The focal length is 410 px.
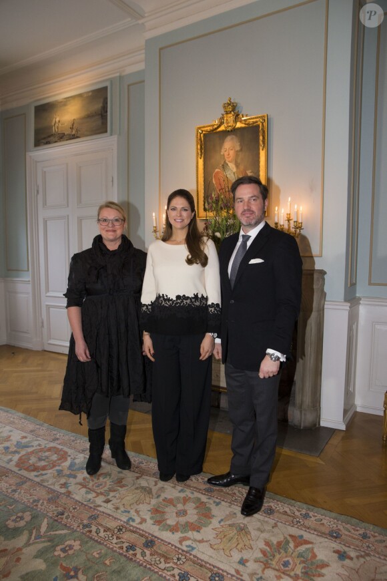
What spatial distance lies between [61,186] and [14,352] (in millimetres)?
2352

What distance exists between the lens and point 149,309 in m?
2.24

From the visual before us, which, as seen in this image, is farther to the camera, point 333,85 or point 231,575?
point 333,85

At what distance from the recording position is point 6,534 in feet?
6.28

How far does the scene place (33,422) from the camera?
326 cm

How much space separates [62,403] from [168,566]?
1046 millimetres

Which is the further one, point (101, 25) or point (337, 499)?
point (101, 25)

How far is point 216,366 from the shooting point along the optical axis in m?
3.66

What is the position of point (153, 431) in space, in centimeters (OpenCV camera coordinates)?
(-22, 80, 232)

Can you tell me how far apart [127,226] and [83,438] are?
262 centimetres

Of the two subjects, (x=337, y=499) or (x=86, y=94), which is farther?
(x=86, y=94)

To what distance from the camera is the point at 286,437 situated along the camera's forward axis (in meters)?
3.01

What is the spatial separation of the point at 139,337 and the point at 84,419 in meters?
1.35

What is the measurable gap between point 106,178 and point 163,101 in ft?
4.31

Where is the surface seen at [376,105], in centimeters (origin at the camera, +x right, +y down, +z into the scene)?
(152, -153, 341)

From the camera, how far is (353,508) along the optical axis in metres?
2.13

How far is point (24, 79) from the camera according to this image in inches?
217

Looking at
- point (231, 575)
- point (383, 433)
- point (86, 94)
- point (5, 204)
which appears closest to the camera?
point (231, 575)

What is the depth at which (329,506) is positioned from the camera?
2.15 m

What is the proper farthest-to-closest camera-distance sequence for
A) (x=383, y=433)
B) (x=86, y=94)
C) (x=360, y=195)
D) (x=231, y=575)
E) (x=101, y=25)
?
1. (x=86, y=94)
2. (x=101, y=25)
3. (x=360, y=195)
4. (x=383, y=433)
5. (x=231, y=575)

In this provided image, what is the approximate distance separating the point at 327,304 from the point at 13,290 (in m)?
4.69

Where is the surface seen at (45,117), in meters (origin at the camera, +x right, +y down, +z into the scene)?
(-1.99, -2.31, 5.51)

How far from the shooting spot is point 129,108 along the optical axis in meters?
4.75
